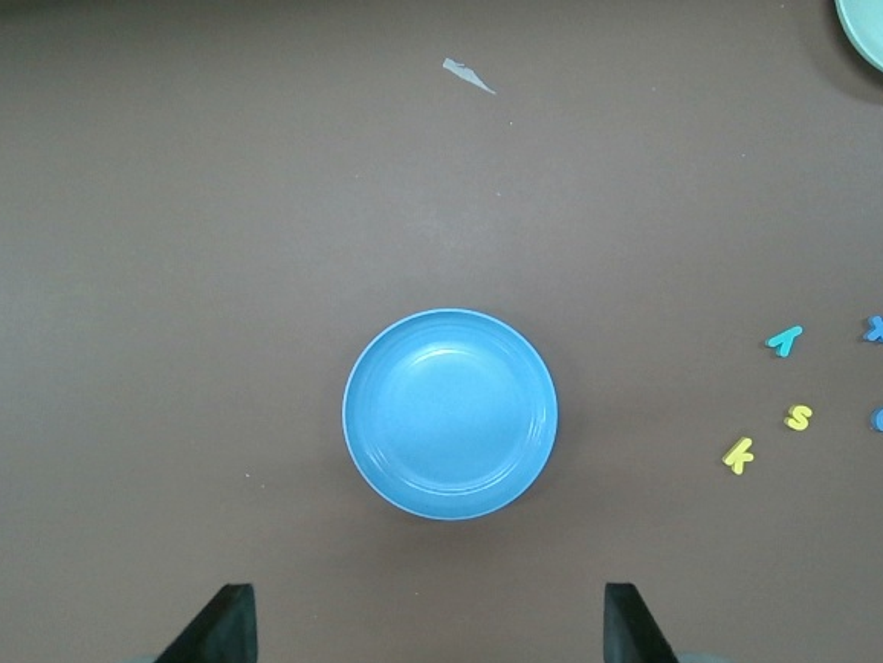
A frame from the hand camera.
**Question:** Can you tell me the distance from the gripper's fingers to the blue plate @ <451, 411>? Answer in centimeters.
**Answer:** 39.8

